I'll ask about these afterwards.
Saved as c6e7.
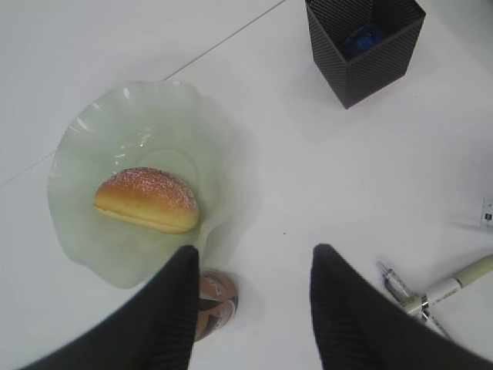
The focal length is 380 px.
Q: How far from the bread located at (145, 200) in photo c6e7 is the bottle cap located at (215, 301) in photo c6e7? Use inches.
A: 5
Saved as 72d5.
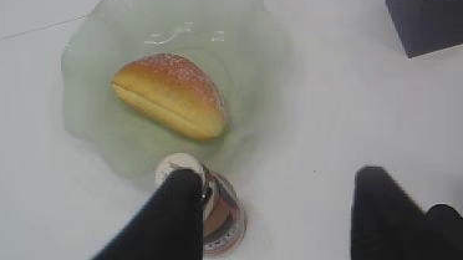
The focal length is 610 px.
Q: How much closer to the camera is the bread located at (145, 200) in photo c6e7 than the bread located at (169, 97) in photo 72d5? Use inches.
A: 7
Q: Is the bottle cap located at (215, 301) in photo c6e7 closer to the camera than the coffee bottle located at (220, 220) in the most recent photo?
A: yes
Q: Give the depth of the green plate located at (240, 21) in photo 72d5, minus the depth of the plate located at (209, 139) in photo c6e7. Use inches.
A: 8
